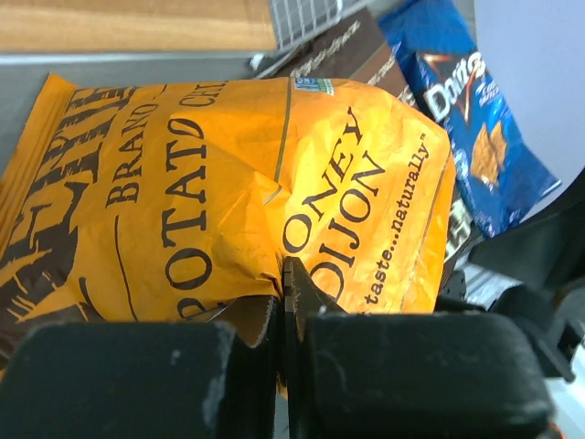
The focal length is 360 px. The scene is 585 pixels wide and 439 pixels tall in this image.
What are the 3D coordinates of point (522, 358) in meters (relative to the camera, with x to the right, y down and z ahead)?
(0.021, 0.012, 0.032)

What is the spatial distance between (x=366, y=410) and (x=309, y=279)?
0.09 m

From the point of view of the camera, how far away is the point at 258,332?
0.07m

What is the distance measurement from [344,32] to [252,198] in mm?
234

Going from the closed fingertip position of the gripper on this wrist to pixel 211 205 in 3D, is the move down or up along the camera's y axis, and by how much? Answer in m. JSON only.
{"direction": "up", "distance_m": 0.023}

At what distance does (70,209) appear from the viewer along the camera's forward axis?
14.0 centimetres

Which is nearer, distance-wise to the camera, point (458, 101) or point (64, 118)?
point (64, 118)

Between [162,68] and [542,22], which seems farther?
[542,22]

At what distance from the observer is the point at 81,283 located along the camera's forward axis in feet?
0.41

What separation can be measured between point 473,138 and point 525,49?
29.6 cm

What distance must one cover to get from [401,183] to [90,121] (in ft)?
0.51

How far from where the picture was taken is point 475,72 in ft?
1.28

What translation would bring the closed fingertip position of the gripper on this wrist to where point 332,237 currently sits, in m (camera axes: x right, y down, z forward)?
(0.020, -0.011, 0.005)

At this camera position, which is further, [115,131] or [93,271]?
[115,131]

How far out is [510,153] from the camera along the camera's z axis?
44.0 cm

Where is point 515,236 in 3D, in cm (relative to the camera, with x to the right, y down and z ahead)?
(14.4, 1.0, 23.0)

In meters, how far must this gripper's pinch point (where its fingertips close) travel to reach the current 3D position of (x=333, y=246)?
0.02

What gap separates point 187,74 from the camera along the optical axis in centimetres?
24.4

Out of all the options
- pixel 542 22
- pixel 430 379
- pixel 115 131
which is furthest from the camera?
pixel 542 22

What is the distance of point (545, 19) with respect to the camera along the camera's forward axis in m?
0.53

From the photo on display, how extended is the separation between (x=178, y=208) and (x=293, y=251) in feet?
0.14

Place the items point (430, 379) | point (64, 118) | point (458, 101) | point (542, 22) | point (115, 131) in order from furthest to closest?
point (542, 22) > point (458, 101) > point (64, 118) > point (115, 131) > point (430, 379)

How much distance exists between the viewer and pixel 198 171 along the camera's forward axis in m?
0.12

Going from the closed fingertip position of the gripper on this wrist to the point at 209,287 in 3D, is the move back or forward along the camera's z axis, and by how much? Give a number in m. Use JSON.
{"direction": "back", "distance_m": 0.041}

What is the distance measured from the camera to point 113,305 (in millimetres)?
121

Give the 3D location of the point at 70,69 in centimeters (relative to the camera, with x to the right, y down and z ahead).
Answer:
(-12.6, -8.6, 20.0)

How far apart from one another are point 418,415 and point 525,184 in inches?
19.56
